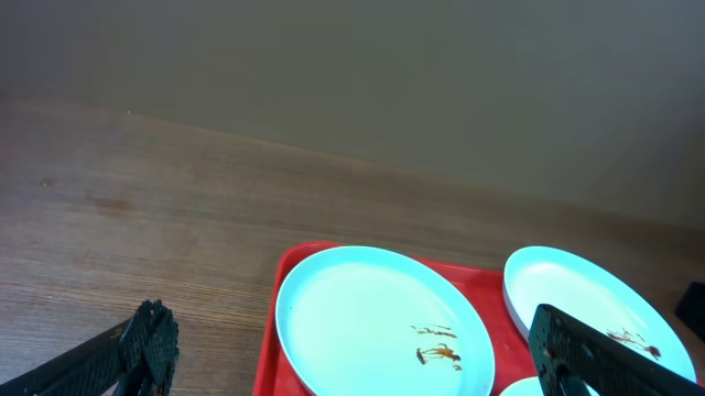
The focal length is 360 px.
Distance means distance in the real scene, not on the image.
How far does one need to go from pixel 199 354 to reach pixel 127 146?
34.4 centimetres

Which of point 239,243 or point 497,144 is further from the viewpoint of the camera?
point 497,144

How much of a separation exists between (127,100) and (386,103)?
409 millimetres

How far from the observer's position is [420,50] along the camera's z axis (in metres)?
0.540

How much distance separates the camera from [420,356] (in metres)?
0.291

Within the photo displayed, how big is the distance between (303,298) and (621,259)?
20.66 inches

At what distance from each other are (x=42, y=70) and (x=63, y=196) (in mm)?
307

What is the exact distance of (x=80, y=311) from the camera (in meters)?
0.256

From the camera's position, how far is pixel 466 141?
62.5cm

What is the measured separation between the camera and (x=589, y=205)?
28.12 inches

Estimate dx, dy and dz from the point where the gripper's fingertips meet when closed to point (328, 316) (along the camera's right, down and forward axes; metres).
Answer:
(-0.018, 0.066, 0.208)

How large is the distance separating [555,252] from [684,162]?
0.480 metres

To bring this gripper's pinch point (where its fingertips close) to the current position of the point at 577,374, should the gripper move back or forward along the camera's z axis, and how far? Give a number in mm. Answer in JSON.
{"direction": "back", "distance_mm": 19}

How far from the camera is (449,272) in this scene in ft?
1.278

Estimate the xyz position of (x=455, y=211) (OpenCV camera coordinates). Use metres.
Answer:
(0.159, 0.020, 0.546)

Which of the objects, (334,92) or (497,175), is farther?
(497,175)

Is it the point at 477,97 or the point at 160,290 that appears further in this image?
the point at 477,97

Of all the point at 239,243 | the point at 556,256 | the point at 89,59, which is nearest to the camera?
the point at 239,243

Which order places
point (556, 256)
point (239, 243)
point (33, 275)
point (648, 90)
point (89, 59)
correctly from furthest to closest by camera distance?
point (648, 90)
point (89, 59)
point (556, 256)
point (239, 243)
point (33, 275)

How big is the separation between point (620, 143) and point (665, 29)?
0.190 m

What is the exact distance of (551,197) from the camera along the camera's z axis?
27.51 inches

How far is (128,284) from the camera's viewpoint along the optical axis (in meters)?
0.286

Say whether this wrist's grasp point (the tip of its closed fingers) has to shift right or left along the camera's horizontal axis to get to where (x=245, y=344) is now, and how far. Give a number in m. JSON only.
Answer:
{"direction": "left", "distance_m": 0.078}

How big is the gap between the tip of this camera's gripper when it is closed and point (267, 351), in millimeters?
180

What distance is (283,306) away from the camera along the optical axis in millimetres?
289

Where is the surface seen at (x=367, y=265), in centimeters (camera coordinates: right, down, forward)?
(1.7, 6.8, 36.4)

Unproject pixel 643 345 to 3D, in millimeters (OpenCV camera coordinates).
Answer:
(300, 151, 362)
